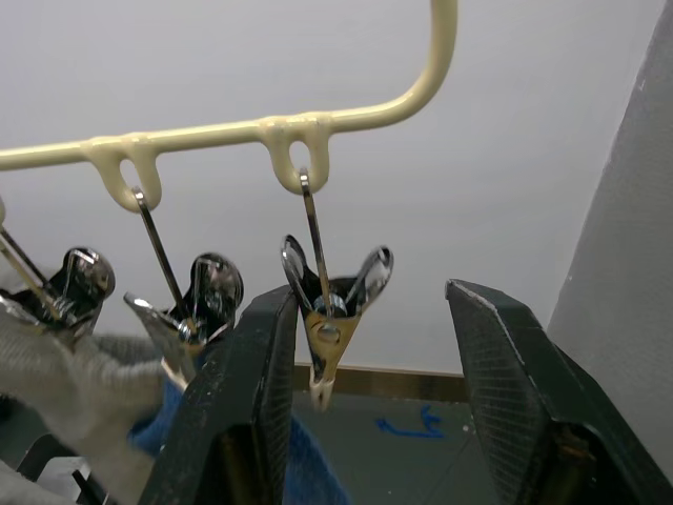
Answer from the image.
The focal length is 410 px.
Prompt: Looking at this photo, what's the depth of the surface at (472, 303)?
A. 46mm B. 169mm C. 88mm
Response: C

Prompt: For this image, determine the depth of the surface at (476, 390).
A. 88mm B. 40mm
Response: A

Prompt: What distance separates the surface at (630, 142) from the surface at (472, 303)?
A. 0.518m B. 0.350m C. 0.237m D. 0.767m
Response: D

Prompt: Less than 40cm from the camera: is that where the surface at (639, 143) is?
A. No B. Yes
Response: A

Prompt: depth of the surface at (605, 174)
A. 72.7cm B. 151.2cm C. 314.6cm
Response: A

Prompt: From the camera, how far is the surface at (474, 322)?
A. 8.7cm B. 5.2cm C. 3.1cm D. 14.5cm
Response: A

